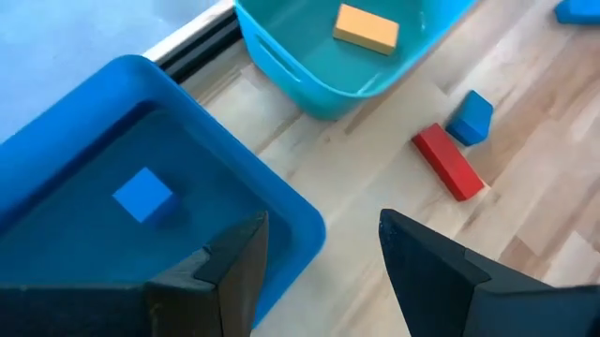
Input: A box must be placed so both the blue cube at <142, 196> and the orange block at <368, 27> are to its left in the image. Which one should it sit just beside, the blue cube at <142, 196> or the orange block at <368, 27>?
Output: The orange block.
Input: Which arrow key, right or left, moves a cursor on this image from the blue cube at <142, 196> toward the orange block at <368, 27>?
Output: Right.
